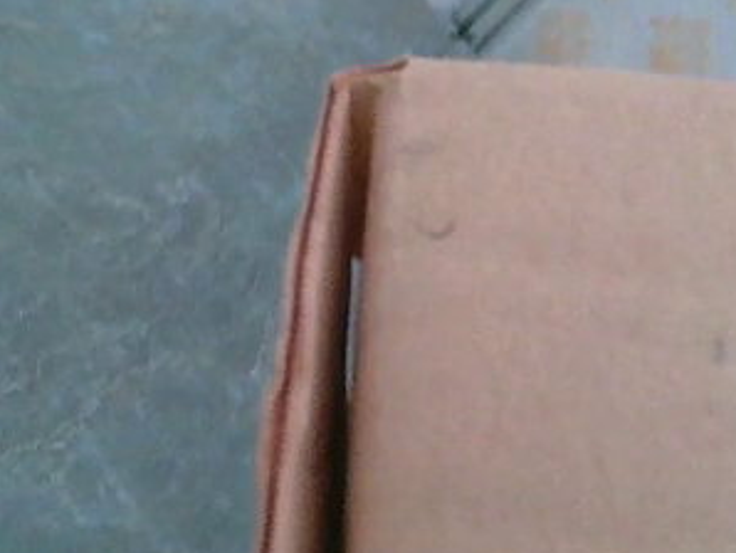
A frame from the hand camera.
- Is the spot at pixel (181, 287) nearer to the camera than the spot at pixel (673, 70), or the other way round?
= spot at pixel (181, 287)
- Report the depth value at the spot at pixel (243, 364). I need it in cm. A rough figure will do.
= 33
- What is the depth value of the spot at pixel (38, 87), in cm? A rough figure will do.
= 35
